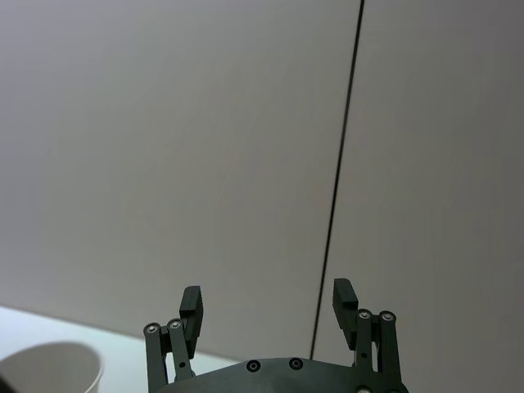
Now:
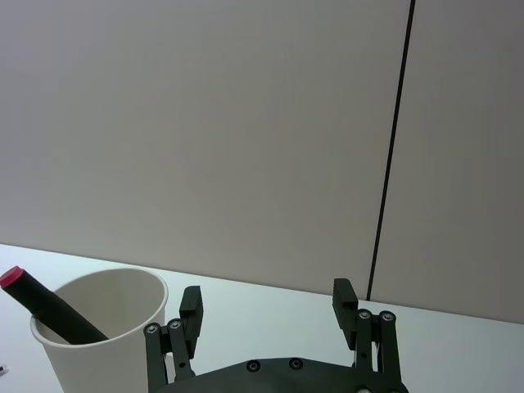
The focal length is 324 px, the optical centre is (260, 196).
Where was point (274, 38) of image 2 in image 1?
[232, 137]
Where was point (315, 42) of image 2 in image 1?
[266, 144]
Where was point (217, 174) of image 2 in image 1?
[175, 246]
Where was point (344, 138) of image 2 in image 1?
[288, 225]
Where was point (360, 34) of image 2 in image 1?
[303, 142]
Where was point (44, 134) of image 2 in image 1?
[19, 193]
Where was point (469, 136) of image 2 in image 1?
[393, 233]
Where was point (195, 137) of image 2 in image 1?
[158, 211]
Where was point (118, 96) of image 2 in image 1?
[93, 167]
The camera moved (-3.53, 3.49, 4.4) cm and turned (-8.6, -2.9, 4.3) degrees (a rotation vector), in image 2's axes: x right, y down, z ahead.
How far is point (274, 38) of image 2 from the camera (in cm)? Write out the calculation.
In image 1: (232, 137)
Lens distortion: small
With the camera's turn undone = (232, 137) rotated by (8.6, 2.9, -4.3) degrees = (241, 87)
Shift in y = 87 - 38 = 49 px
Pixels from centre = 87 - 196 = -109 px
Depth = (focal length · move down - pixels from centre · move ahead) / shift = (324 · 3.49 - (-109) · 4.4) / 49 = (1130.76 - (-479.6)) / 49 = 1610.36 / 49 = 32.9 cm
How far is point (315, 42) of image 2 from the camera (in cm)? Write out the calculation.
In image 1: (266, 144)
Lens distortion: small
With the camera's turn undone = (266, 144) rotated by (8.6, 2.9, -4.3) degrees = (277, 91)
Shift in y = 91 - 42 = 49 px
Pixels from centre = 91 - 196 = -105 px
Depth = (focal length · move down - pixels from centre · move ahead) / shift = (324 · 3.49 - (-105) · 4.4) / 49 = (1130.76 - (-462)) / 49 = 1592.76 / 49 = 32.5 cm
